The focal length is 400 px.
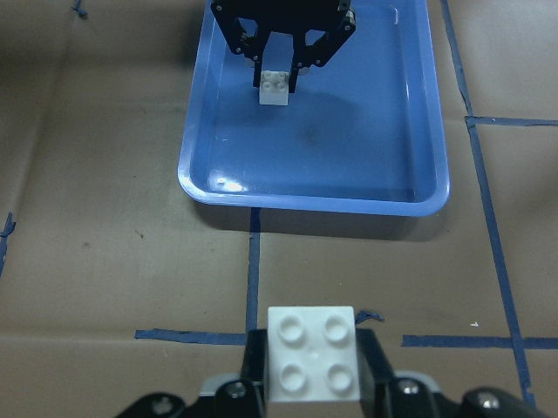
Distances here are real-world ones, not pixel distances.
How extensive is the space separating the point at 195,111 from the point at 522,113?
0.371 meters

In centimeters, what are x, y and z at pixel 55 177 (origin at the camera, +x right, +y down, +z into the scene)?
(-23.6, -3.0, 41.5)

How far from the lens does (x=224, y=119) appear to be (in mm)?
449

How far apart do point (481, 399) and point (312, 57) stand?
35.9cm

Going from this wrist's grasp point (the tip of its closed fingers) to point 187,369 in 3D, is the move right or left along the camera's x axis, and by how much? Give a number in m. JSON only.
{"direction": "left", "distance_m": 0.094}

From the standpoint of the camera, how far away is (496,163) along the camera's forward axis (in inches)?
17.21

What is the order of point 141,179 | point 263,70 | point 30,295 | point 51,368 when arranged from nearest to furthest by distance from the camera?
point 51,368, point 30,295, point 141,179, point 263,70

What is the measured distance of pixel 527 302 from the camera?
37.6 centimetres

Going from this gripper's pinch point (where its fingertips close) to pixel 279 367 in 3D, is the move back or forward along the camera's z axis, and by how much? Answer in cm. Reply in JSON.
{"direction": "back", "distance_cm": 3.3}

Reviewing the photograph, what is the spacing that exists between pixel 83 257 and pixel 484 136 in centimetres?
43.9

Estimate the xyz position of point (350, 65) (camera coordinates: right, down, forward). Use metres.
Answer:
(0.079, -0.169, 0.485)

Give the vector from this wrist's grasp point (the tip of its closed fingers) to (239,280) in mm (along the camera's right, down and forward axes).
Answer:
(-53, 10, 217)

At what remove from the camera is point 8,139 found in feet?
1.415

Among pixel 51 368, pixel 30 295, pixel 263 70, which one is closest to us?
pixel 51 368

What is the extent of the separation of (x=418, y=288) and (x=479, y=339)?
0.220 ft

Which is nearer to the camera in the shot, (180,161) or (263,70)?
(180,161)

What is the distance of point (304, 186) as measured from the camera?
0.418 meters

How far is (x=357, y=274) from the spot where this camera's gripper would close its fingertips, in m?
0.230

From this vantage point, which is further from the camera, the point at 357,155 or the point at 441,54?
the point at 441,54

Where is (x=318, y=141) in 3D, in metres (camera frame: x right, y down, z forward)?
(0.038, -0.071, 0.440)

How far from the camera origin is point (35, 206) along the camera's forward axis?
401mm

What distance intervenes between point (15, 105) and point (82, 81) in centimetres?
7.7

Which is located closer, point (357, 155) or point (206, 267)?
point (206, 267)

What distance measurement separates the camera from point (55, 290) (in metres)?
0.369

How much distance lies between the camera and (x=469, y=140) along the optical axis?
448 millimetres

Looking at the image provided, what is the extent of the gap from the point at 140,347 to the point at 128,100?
270 mm

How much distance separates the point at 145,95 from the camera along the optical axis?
0.461 m
